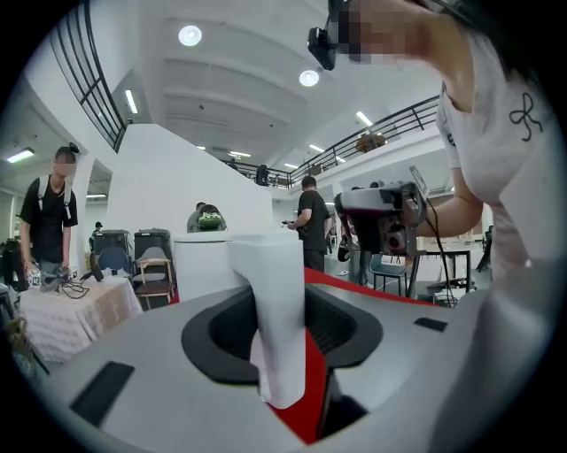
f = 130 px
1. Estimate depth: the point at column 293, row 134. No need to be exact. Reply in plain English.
As far as I can tell, the point at column 293, row 134 is 17ft from the camera.
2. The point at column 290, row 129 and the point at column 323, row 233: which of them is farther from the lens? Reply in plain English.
Of the pair the point at column 290, row 129 and the point at column 323, row 233, the one farther out is the point at column 290, row 129.
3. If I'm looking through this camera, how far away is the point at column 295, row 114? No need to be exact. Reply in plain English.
As far as I can tell, the point at column 295, row 114 is 14ft from the camera.
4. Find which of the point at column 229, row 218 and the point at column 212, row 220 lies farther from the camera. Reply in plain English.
In terms of distance to the camera, between the point at column 229, row 218 and the point at column 212, row 220 the larger belongs to the point at column 229, row 218.
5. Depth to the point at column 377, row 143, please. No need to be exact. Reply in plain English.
The range from the camera to the point at column 377, row 143 is 9ft.
